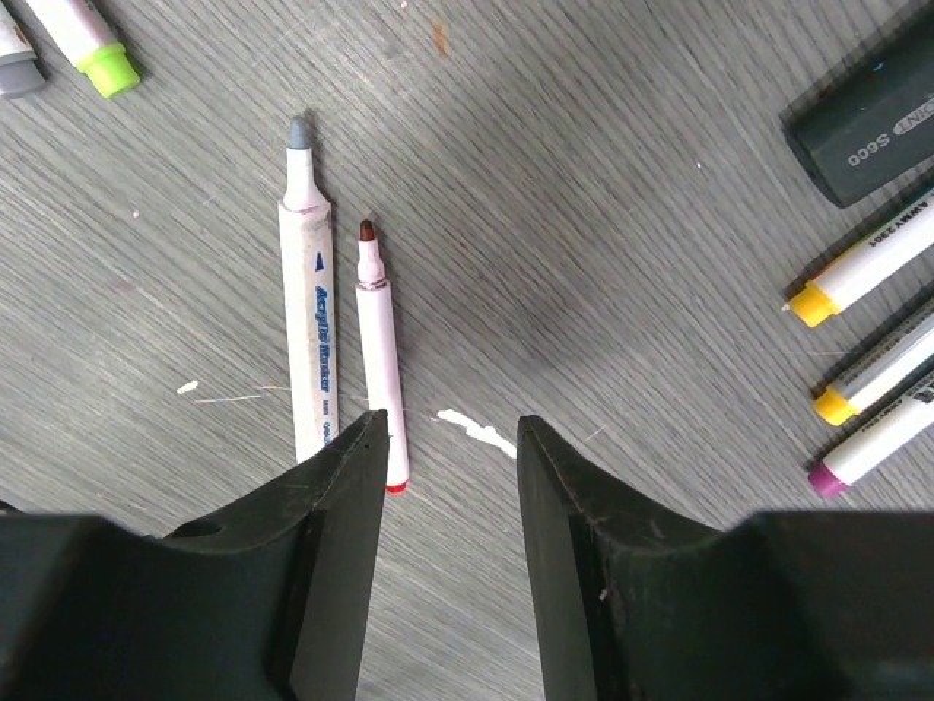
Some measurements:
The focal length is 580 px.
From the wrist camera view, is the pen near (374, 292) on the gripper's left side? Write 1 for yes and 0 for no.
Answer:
1
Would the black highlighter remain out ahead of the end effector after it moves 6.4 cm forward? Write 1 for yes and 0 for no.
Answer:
0
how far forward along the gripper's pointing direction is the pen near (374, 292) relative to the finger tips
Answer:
Still 2.4 cm.
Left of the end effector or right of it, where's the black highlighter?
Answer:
Should be right.
